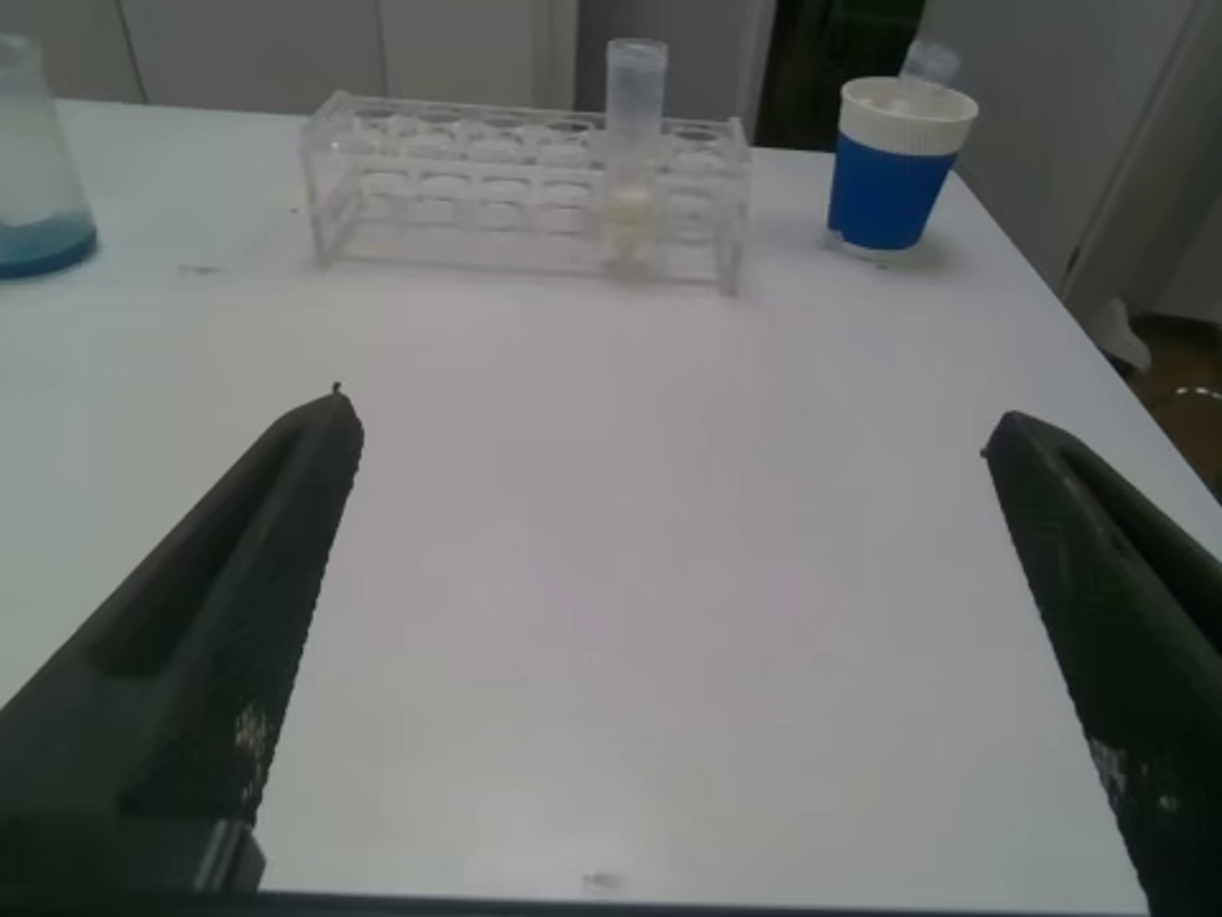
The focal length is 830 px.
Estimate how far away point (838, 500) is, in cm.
34.0
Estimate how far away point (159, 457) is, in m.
0.34
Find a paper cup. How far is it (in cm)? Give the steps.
Location: (907, 118)
Edges: (891, 249), (912, 82)
Apparent size = sqrt((912 - 891)^2 + (249 - 82)^2) = 168 px
Actual size: about 9.7 cm
Distance = focal length * actual size / apparent size = 830 * 9.7 / 168 = 47.9 cm
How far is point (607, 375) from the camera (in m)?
0.40
